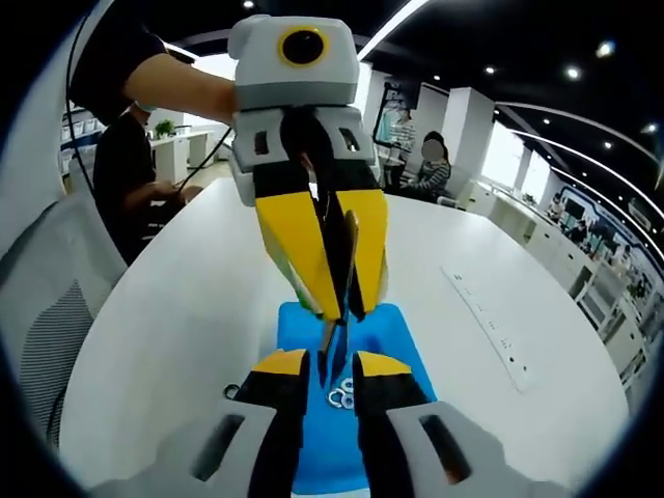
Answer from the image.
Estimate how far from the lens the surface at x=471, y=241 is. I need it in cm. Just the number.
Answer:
56.8
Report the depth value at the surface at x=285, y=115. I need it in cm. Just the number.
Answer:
11.3
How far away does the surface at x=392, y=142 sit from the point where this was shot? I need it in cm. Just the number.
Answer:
166.9
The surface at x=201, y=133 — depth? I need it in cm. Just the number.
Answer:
296.3
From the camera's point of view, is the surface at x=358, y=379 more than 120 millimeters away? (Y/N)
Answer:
N
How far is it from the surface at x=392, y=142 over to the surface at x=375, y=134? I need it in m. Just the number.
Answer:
0.170
